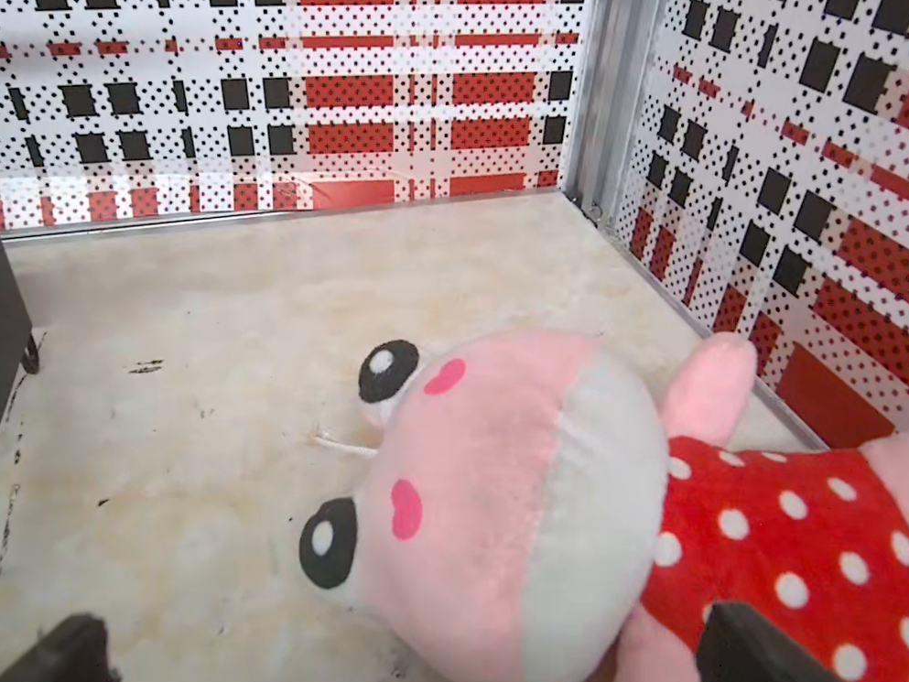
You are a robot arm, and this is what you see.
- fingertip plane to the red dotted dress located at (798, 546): 0.069 m
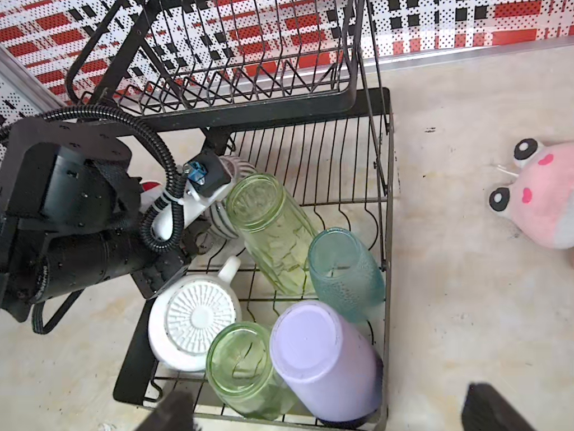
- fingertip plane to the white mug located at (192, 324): 0.232 m
